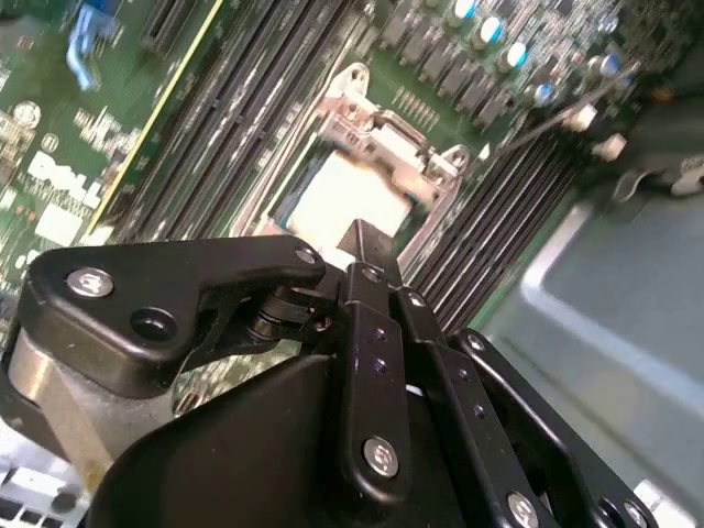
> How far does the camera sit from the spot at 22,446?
21.1 cm
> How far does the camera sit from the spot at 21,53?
15.3 cm
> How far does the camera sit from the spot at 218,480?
5.6 cm
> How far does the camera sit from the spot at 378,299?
10.9 cm
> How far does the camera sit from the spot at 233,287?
8.9 cm
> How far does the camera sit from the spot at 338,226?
18.3 cm
